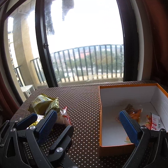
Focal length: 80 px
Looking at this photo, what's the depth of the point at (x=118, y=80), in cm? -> 74.4 centimeters
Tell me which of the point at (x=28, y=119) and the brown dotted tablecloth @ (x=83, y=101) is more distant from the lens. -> the brown dotted tablecloth @ (x=83, y=101)
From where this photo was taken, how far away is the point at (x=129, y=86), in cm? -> 28.3 centimeters
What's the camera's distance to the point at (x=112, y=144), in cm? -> 18.5 centimeters
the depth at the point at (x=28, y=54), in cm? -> 187.1 centimeters
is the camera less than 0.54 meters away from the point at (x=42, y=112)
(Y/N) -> Y
